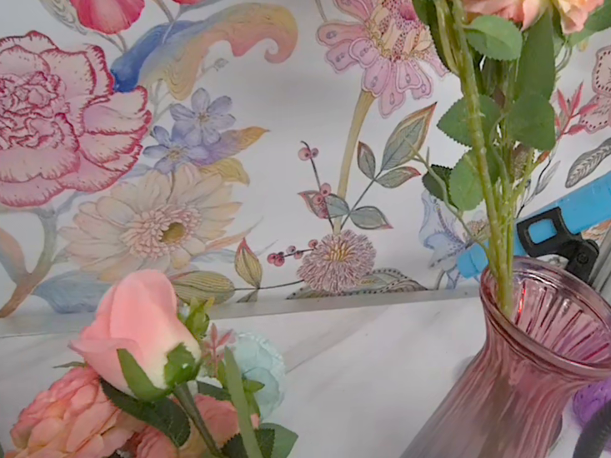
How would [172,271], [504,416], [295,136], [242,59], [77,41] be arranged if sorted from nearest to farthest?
[504,416] < [77,41] < [242,59] < [295,136] < [172,271]

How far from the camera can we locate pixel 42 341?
511mm

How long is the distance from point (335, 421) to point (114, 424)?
0.22 m

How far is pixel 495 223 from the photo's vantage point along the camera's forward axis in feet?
0.95

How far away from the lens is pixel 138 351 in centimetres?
31.2

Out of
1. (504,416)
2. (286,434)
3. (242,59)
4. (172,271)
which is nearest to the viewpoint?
(504,416)

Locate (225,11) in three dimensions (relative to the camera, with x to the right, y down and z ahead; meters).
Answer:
(-0.055, -0.158, 0.461)

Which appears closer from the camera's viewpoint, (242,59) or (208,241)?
(242,59)

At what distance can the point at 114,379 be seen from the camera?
0.32 meters

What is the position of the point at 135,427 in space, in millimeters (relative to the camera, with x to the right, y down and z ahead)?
(-83, 98, 331)

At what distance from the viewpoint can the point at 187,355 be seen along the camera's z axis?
0.31 m

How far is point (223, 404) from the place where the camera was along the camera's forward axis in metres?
0.35

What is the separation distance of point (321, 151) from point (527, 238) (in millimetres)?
212

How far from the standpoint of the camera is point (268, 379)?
0.45 m

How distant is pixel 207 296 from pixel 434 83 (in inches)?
12.04

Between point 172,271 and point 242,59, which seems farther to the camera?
point 172,271

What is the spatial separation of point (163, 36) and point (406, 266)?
0.36 meters

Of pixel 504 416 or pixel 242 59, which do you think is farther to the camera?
pixel 242 59

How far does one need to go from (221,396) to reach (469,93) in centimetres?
24.1

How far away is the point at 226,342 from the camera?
46.0 cm

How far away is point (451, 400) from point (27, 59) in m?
0.36

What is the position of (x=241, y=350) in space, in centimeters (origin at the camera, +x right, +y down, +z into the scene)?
(-4.2, 8.6, 45.6)

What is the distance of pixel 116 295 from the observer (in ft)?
1.07
